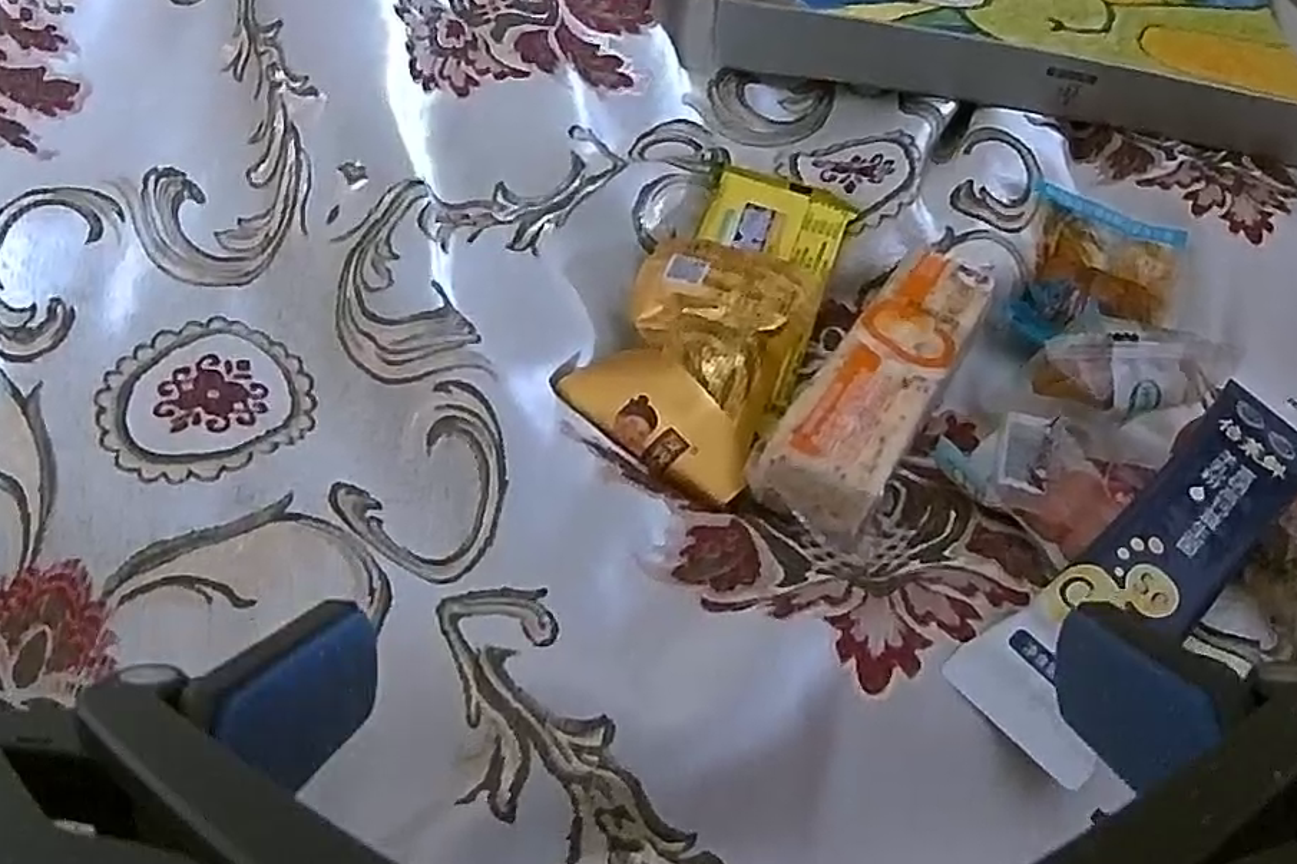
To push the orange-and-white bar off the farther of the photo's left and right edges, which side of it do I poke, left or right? right
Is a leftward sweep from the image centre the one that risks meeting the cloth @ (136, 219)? yes
